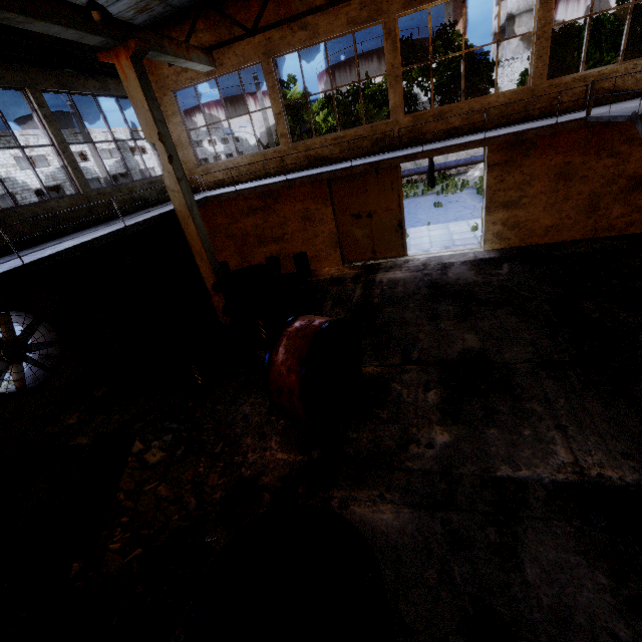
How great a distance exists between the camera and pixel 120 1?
935 centimetres

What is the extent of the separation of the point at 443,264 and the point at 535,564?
385 inches

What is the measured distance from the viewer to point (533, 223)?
11.5 metres

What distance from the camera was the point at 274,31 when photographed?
10367 millimetres

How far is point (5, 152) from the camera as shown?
26.6 meters

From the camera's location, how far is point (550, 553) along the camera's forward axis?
3.91 metres

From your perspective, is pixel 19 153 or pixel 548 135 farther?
pixel 19 153

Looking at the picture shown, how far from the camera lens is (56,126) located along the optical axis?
29.4 ft

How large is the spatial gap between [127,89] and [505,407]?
11.3 meters

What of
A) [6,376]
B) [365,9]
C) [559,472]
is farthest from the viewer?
[6,376]

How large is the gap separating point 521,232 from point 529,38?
36.0 meters

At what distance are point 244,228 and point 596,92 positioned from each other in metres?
12.7

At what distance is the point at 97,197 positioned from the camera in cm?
998

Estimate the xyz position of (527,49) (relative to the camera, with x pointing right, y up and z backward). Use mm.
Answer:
(21333, 28080, -33219)

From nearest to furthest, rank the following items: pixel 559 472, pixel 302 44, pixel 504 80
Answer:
pixel 559 472 < pixel 302 44 < pixel 504 80

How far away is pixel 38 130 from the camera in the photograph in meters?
28.9

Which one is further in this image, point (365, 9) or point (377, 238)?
point (377, 238)

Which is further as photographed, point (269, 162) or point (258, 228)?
point (258, 228)

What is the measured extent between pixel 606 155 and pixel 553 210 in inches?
76.1

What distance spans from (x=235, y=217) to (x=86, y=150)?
31.1 metres

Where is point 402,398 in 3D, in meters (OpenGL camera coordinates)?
(1.68, -1.60, -6.59)

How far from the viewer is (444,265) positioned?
11.9m

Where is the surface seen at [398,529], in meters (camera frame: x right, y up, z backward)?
(1.09, -2.91, -4.49)
